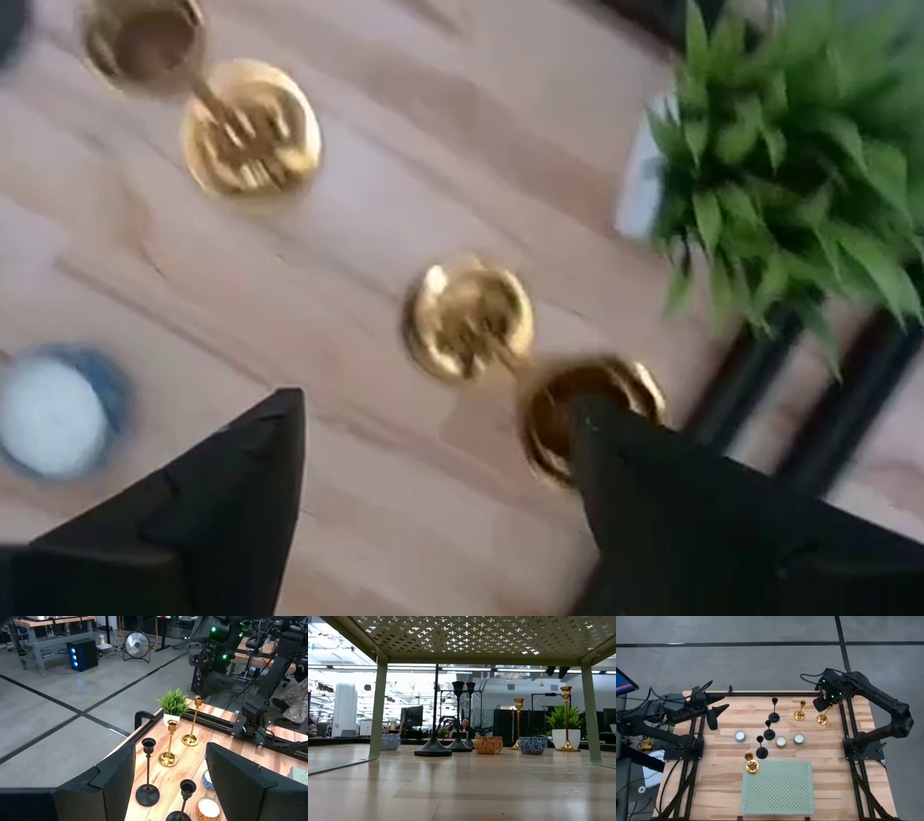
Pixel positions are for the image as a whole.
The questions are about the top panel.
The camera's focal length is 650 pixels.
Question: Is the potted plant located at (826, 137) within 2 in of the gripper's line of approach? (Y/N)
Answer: N

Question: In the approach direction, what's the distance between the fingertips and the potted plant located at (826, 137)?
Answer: 9.2 cm

